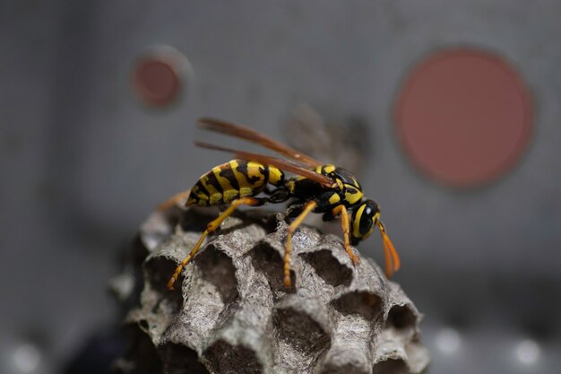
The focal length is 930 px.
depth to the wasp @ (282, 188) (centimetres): 8
